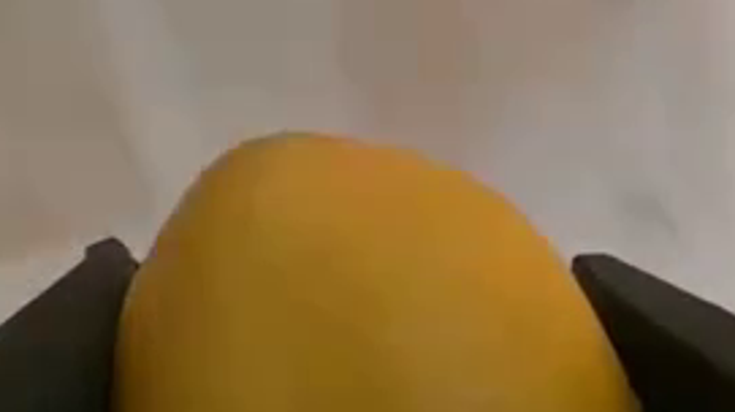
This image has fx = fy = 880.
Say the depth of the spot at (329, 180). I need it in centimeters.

I'd estimate 8.3 cm.

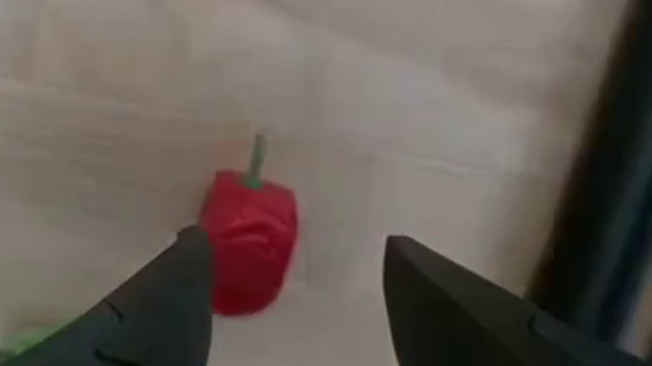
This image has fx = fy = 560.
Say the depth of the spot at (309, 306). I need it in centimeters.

I'd estimate 16.4 cm.

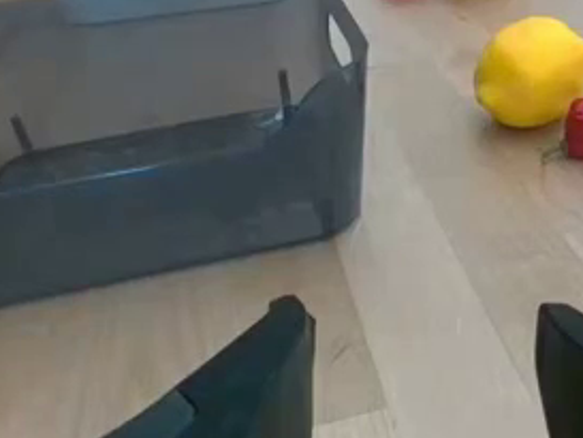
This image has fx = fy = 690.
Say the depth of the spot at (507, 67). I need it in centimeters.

I'd estimate 32.6 cm.

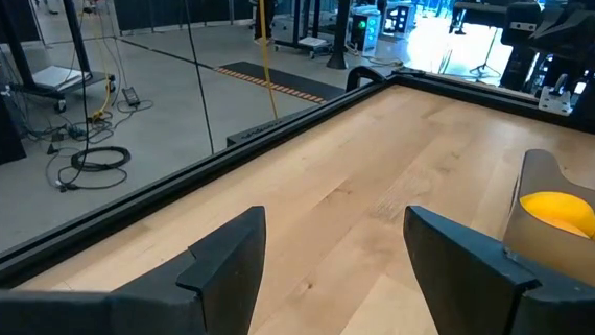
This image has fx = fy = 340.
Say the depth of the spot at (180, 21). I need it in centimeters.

I'd estimate 521.5 cm.

